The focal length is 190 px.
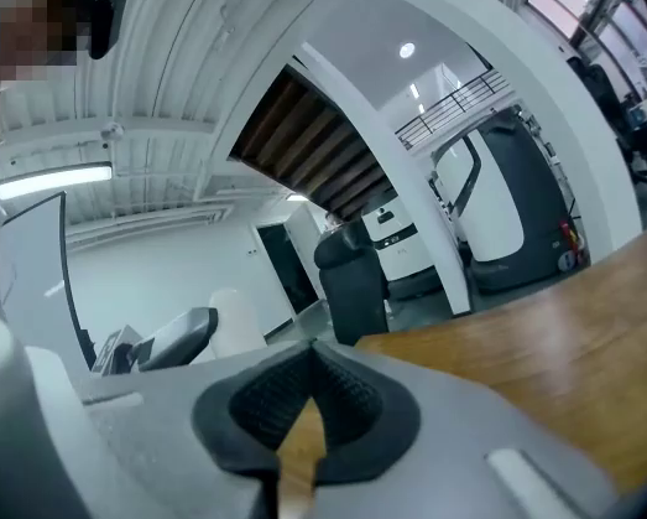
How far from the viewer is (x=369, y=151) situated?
2197 mm

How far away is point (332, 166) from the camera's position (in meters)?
2.339

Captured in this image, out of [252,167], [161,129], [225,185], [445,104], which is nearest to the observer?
[161,129]

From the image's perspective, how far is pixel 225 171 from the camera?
82.33 inches

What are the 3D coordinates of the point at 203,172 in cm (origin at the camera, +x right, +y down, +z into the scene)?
(-140.6, -101.2, 180.8)

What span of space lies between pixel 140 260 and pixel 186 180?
137.0 cm

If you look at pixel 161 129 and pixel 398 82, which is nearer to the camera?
pixel 161 129

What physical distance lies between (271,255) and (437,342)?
3439 millimetres

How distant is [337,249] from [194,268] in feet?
8.546

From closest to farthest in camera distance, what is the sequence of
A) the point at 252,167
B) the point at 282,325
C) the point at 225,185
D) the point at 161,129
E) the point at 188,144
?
1. the point at 161,129
2. the point at 188,144
3. the point at 252,167
4. the point at 225,185
5. the point at 282,325

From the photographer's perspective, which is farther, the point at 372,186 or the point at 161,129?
the point at 372,186

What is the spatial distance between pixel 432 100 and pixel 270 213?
633.8 centimetres

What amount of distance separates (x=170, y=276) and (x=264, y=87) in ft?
8.937

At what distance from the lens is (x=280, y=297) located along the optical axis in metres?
3.392

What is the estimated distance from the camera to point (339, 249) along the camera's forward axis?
38.32 inches

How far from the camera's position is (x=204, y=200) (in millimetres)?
2255

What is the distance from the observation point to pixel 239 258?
3109mm

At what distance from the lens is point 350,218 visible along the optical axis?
125.69 inches

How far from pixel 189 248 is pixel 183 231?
12.77 inches

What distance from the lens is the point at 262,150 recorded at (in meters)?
2.065

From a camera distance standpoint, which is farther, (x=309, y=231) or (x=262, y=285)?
(x=309, y=231)

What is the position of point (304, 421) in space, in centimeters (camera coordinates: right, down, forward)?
(-3.4, 34.3, 32.6)

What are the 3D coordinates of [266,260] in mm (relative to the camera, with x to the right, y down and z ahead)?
(-1091, 30, 3473)
